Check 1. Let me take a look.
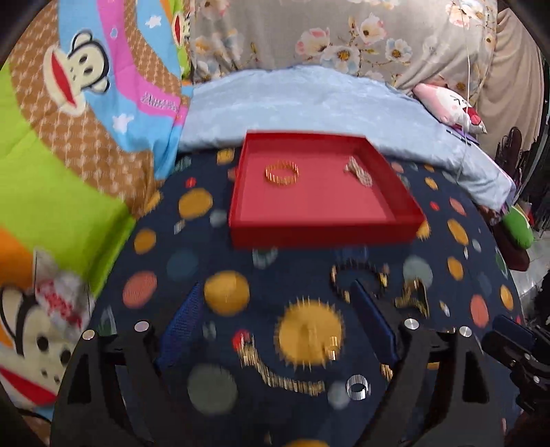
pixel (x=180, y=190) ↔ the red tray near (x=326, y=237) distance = 0.248 meters
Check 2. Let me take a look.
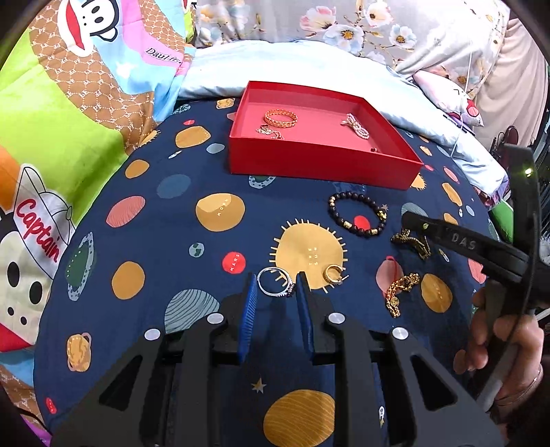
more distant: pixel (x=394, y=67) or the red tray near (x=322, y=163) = pixel (x=394, y=67)
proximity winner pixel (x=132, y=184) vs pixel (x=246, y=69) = pixel (x=132, y=184)
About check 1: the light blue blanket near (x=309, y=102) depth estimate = 0.569 meters
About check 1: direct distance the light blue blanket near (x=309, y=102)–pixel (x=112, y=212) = 0.590 meters
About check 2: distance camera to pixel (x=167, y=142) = 0.269 meters
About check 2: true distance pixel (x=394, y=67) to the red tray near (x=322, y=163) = 1.211 meters
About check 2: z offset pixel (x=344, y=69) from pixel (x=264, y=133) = 0.355 meters
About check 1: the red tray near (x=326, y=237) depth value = 0.230 meters
